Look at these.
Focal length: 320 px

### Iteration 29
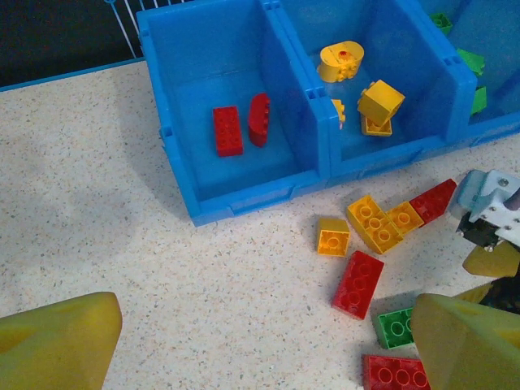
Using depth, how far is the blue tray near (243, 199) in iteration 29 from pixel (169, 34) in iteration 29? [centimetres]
22.4 centimeters


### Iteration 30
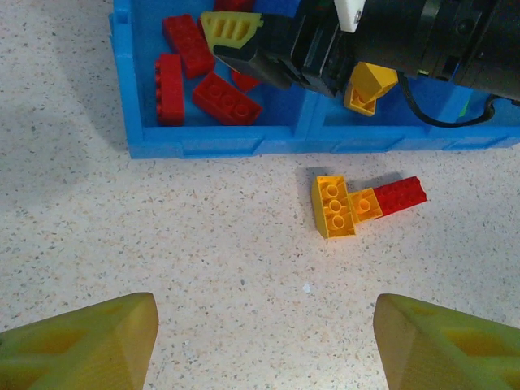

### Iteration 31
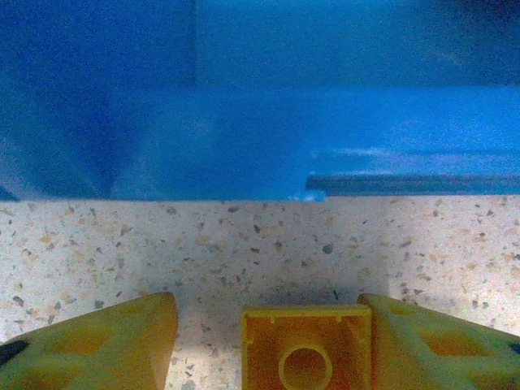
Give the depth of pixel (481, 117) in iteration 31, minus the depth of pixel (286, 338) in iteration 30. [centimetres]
-24.5 centimeters

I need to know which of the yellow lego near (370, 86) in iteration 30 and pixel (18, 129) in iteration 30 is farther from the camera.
the yellow lego near (370, 86) in iteration 30

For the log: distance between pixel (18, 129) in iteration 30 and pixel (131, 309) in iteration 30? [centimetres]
28.3 centimeters

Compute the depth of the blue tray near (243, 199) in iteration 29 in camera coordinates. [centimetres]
32.6 centimeters

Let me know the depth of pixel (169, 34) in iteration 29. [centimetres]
37.8 centimeters

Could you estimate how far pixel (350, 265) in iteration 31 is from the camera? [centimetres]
9.8 centimeters

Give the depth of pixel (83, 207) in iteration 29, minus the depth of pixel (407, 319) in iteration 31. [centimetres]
30.8 centimeters

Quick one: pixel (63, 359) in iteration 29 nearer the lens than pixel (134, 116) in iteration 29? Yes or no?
yes

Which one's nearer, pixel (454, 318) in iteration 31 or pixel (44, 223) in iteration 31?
pixel (454, 318) in iteration 31

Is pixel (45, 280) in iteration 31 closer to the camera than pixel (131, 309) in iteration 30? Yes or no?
no

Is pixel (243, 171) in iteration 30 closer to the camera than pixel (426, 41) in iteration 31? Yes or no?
no

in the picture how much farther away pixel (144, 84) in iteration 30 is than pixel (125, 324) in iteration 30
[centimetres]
24.4 centimeters

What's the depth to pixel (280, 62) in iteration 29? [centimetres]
35.7 centimeters

